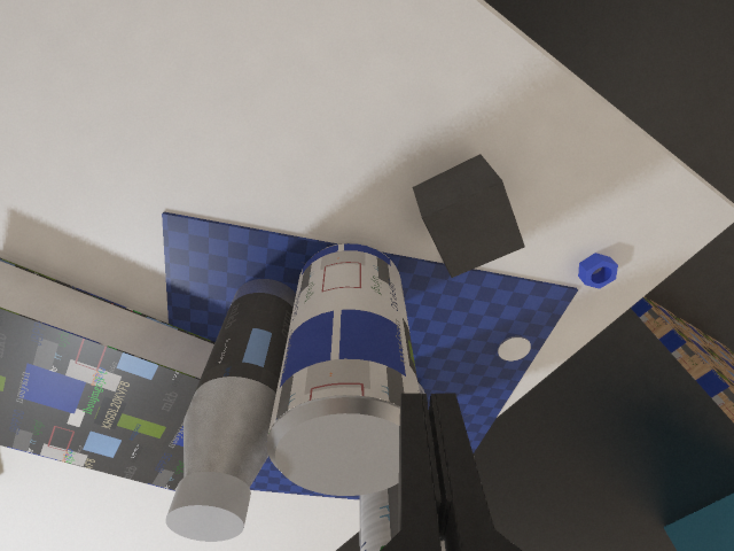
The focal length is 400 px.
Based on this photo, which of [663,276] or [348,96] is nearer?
[348,96]

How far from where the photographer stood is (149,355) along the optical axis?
0.839ft

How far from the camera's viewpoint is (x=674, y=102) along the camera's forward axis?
108.8 cm

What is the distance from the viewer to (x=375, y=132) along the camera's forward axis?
0.213m

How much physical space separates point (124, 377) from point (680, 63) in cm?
137.7

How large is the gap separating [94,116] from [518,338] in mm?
292

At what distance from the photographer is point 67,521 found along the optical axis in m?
0.435

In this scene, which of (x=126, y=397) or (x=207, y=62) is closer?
(x=207, y=62)

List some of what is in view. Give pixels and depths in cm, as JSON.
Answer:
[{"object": "block", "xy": [468, 216], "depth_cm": 19.6}, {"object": "nut", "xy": [601, 274], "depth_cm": 26.4}, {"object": "bottle", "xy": [232, 414], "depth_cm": 17.8}, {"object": "book", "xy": [93, 380], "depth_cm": 25.9}, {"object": "can", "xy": [343, 374], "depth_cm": 15.7}, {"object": "coin", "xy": [514, 348], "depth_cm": 29.8}]

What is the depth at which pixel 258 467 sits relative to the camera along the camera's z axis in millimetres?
180

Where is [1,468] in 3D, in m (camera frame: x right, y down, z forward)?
(-0.342, 0.181, 0.377)

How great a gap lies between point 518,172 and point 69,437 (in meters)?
0.354

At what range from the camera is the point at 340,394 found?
0.149 metres

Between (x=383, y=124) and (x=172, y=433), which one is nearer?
(x=383, y=124)

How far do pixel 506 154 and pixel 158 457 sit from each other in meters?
0.324

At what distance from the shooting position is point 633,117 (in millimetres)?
1107

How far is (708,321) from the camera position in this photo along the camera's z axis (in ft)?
5.057

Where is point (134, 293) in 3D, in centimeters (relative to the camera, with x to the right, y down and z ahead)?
(-15.4, 1.2, 26.7)
